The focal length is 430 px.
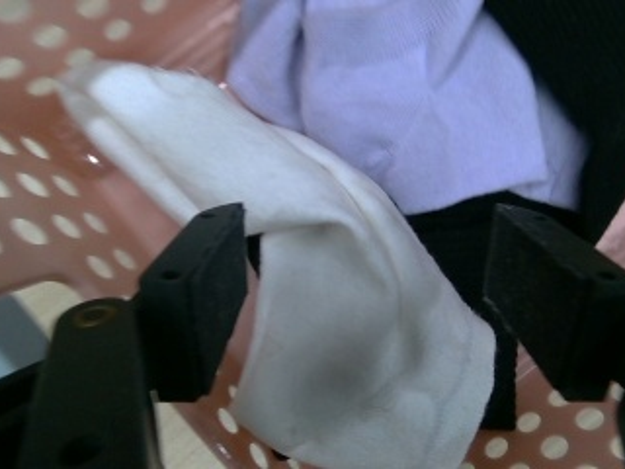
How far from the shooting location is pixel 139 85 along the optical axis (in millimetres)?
132

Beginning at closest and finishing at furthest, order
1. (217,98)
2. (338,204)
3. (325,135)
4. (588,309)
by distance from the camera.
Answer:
(588,309) → (338,204) → (217,98) → (325,135)

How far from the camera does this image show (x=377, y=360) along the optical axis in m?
0.115

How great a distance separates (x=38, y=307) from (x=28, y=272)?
10 mm

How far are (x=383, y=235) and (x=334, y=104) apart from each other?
0.197 ft

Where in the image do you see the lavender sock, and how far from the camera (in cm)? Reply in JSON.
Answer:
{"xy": [416, 96], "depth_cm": 14.9}

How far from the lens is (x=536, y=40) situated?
0.480 ft

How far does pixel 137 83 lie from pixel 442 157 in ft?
0.338

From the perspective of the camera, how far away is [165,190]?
0.402ft

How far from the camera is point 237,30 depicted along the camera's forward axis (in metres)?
0.155

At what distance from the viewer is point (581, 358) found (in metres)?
0.072

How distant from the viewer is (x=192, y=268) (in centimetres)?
7.4

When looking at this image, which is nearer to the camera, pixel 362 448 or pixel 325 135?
pixel 362 448

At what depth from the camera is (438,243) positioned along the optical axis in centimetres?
15.0

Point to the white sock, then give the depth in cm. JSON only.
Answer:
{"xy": [338, 331], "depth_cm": 11.7}

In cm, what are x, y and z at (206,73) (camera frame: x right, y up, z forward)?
(-3.9, 6.0, 16.1)

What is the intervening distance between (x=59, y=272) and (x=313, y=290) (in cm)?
6.6

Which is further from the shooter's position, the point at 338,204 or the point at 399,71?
the point at 399,71

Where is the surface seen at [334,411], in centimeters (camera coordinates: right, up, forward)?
(0.6, -4.9, 11.7)
